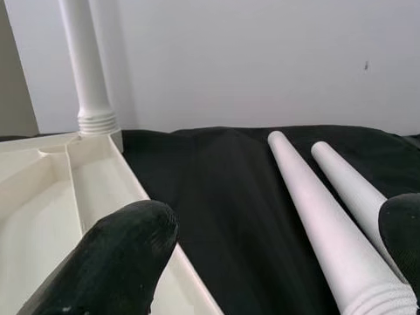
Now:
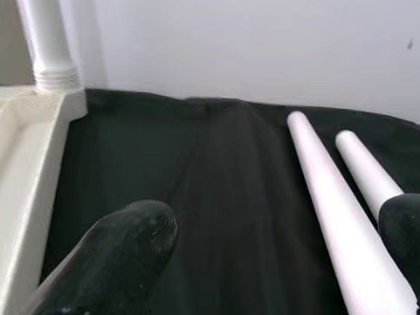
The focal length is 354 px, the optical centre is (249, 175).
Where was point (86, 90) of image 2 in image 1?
[122, 131]
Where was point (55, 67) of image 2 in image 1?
[98, 113]
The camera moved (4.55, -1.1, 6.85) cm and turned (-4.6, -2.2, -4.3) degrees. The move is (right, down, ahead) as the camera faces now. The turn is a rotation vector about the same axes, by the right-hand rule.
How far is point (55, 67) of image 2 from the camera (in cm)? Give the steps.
Match in image 1: (98, 113)
Lens distortion: small
Without the rotation = (98, 113) rotated by (4.6, 2.2, 4.3) degrees = (117, 74)
Disparity in x = 117 - 55 = 62 px
Pixels from centre = 117 - 249 = -132 px
Depth = (focal length × move right - pixels from centre × move ahead) / disparity = (354 × 4.55 - (-132) × 6.85) / 62 = (1610.7 - (-904.2)) / 62 = 2514.9 / 62 = 40.6 cm
